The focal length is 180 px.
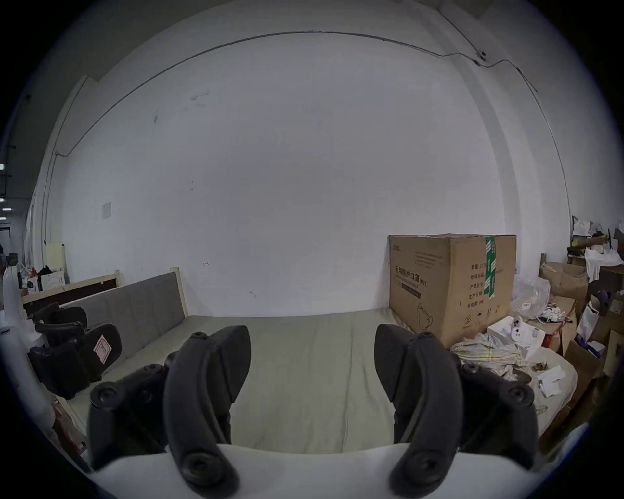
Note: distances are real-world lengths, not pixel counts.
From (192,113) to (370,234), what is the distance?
1729 millimetres

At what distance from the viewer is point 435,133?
105.2 cm

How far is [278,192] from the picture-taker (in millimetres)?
1110

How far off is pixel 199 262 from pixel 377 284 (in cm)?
122.7

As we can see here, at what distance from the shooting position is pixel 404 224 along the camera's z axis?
1130 millimetres

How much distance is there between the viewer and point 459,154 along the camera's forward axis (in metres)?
1.057

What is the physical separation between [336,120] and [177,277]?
5.216 feet

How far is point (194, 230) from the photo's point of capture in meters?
1.122

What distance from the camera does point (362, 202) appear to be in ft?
3.668

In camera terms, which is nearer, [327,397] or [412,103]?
[327,397]

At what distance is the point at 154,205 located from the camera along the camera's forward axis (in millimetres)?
1102

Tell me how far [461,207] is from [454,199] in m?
0.090

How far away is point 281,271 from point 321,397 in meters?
0.788

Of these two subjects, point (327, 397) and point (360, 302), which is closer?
point (327, 397)

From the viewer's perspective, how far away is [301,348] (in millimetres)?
781

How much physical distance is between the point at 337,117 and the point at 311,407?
1.556 metres

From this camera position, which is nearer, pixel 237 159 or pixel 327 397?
pixel 327 397

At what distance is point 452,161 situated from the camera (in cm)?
106.7

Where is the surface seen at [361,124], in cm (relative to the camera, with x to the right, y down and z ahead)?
(34.9, -87.3, 107.0)

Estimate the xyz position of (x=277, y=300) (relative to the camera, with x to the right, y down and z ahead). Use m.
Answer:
(-0.224, 0.333, 1.162)

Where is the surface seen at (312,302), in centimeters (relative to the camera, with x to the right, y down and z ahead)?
(0.1, 34.5, 116.4)
